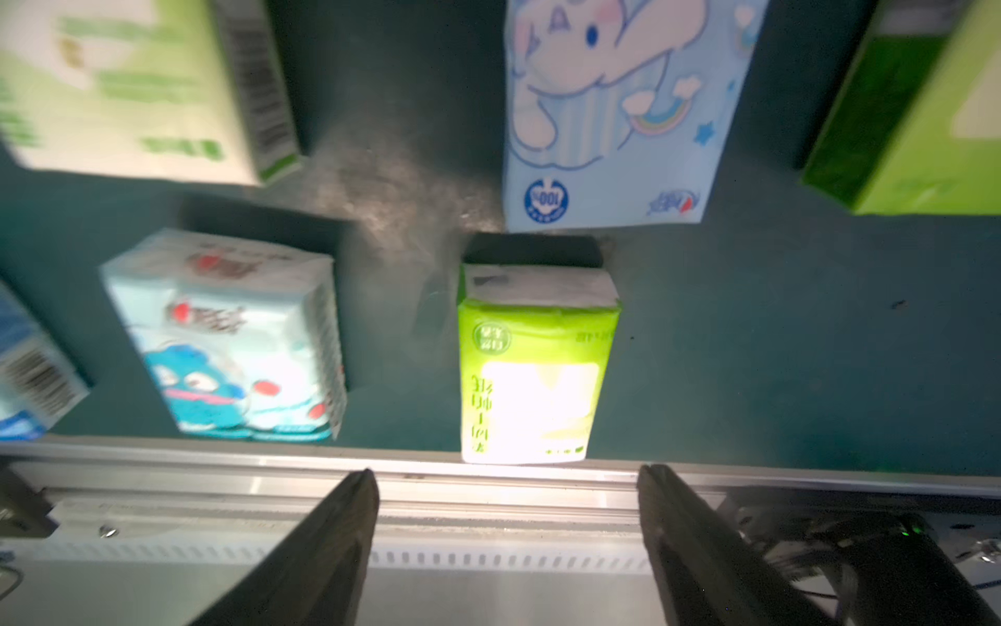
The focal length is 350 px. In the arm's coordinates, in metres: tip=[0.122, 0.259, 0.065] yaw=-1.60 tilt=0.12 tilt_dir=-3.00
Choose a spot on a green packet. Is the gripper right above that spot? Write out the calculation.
Green packet: at (537, 316)
Where the gripper would land: (500, 400)
Gap right in the picture ≈ 0.011 m
Gap up in the picture ≈ 0.031 m
Picture right, in the arm's axes = (cos(yaw), sin(yaw)) = (cos(-1.60), sin(-1.60)) = (-0.029, -1.000)
Picture up, in the arm's axes = (-sin(yaw), cos(yaw)) = (1.000, -0.029)
Move = gap right · picture right + gap up · picture up = 0.011 · (-0.029, -1.000) + 0.031 · (1.000, -0.029) = (0.031, -0.012) m
Goal = tip + move = (0.122, 0.259) + (0.031, -0.012) = (0.153, 0.247) m
Length of the move = √(0.031² + (-0.012)²) = 0.033 m
Lined up (within 0.02 m)? 0.033 ≥ 0.02, so no
